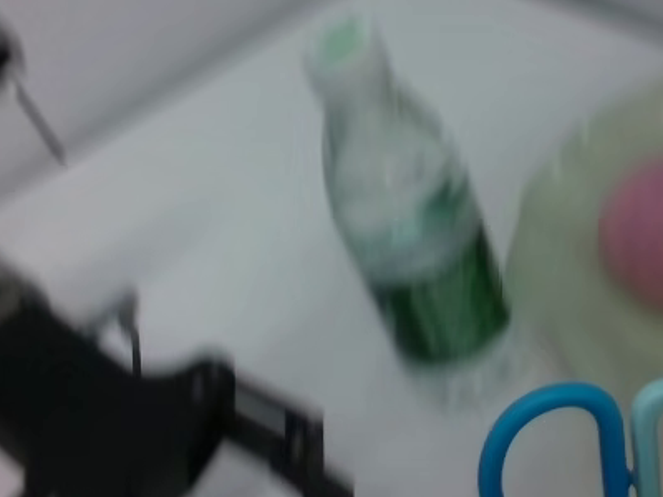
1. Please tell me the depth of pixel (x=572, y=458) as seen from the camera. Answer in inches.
16.7
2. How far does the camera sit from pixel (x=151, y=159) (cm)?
75.1
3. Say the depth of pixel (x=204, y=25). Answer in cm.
82.3
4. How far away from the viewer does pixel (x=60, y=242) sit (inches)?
28.0
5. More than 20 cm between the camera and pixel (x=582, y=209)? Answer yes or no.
Yes
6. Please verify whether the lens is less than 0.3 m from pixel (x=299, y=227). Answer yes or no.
No
